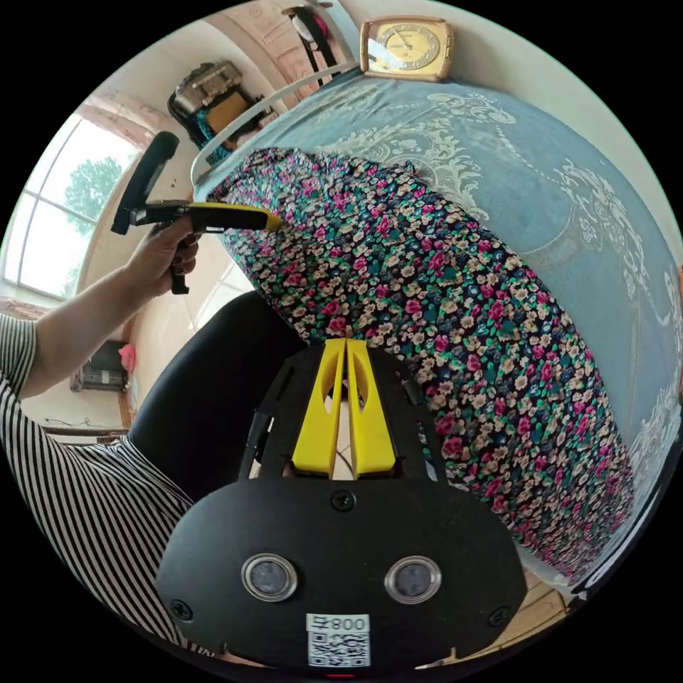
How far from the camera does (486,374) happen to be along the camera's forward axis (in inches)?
6.78

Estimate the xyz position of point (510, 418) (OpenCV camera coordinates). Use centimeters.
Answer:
(16.9, 7.0, 15.3)

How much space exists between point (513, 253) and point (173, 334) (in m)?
2.228

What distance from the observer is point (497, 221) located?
19.0 centimetres

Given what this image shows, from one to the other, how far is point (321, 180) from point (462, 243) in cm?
25.1

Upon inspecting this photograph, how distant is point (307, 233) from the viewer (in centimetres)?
26.6

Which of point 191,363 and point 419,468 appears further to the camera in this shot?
point 191,363

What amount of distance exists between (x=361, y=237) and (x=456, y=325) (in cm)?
16.5

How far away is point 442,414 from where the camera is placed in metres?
0.185

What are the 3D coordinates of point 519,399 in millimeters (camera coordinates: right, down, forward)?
(176, 50, 151)

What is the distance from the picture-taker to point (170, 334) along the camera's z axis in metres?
1.513

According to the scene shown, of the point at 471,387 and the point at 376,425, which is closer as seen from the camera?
the point at 376,425

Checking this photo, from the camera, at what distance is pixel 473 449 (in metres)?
0.167

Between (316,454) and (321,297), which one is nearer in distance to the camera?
(316,454)

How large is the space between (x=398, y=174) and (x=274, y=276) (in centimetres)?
23.5

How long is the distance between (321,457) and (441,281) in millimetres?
217

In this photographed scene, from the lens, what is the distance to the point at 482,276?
184 mm

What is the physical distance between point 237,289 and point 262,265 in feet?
3.742

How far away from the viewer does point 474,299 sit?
187 mm

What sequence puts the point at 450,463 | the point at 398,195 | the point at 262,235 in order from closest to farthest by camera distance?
the point at 450,463, the point at 398,195, the point at 262,235

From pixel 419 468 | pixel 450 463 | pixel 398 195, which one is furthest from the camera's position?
pixel 398 195

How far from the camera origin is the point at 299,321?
0.790 ft

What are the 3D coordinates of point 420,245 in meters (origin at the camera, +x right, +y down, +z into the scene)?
(0.093, -0.127, 0.215)
